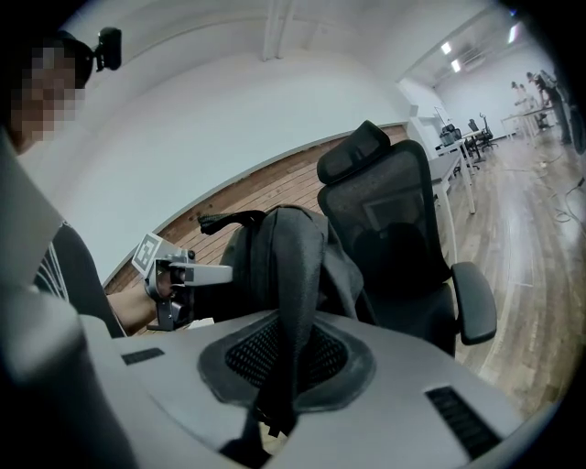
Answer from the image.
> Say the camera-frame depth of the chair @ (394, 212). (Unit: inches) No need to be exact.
19 in
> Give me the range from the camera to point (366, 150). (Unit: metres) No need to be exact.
0.47 m
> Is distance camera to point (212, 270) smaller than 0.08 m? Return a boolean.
false
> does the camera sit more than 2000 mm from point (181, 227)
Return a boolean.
false
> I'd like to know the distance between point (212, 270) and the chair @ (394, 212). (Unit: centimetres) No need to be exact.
61 cm
